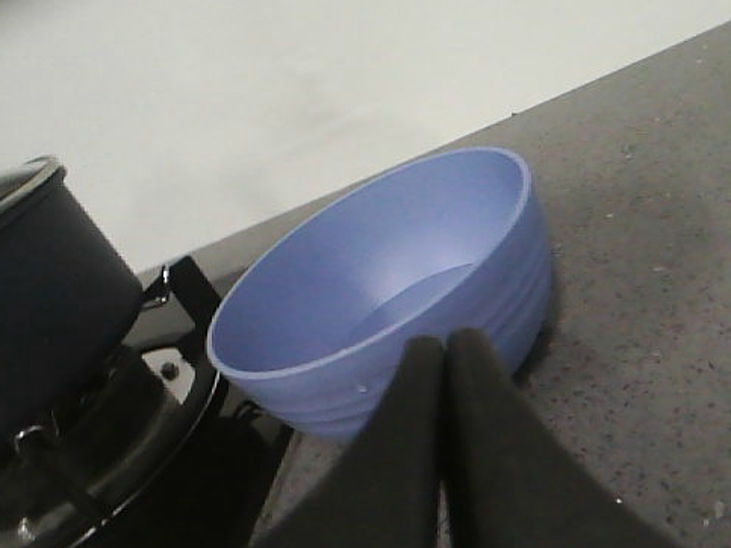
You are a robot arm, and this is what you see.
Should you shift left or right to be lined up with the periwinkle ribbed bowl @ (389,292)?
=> left
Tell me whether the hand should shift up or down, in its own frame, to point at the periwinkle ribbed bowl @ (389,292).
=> down
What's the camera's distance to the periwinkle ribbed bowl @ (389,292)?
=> 37.1 centimeters
